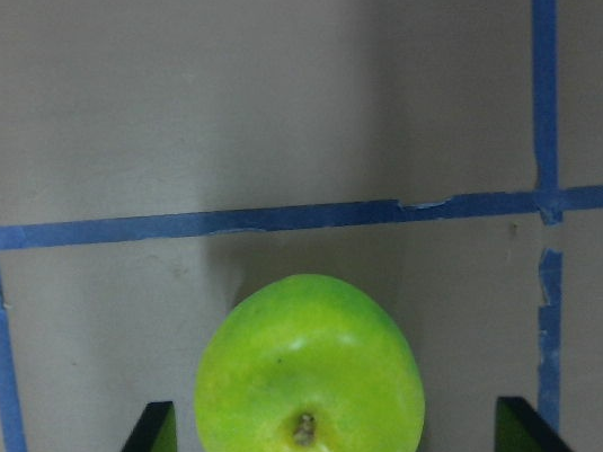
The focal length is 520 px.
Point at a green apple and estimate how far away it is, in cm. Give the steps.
Position in the image: (309, 398)
Endpoints: (196, 382), (420, 382)
Apparent size = 420 − 196 = 224 px
True size ≈ 7.3 cm
Depth = focal length × true size / apparent size = 520 × 7.3 / 224 = 16.9 cm
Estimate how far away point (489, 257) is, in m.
0.21
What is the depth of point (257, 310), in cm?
16.8
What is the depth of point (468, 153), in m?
0.21
